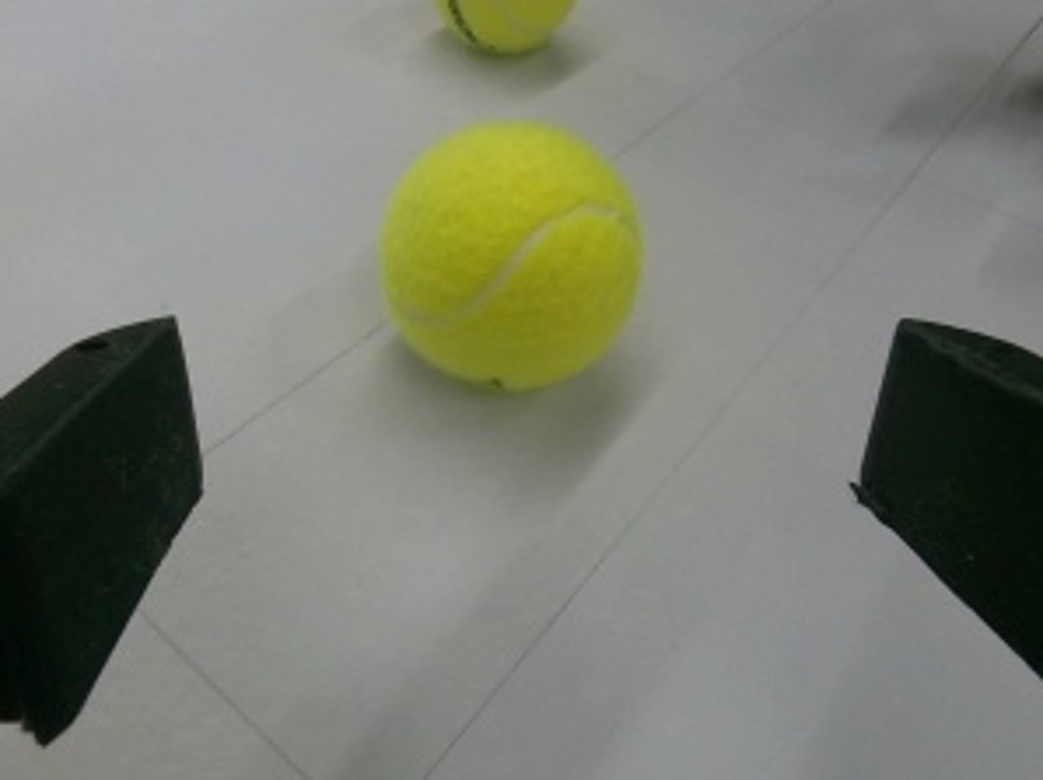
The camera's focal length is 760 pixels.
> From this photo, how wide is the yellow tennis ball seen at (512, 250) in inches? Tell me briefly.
roughly 2.4 inches
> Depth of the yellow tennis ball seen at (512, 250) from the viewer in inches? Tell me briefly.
It's about 6.5 inches away.
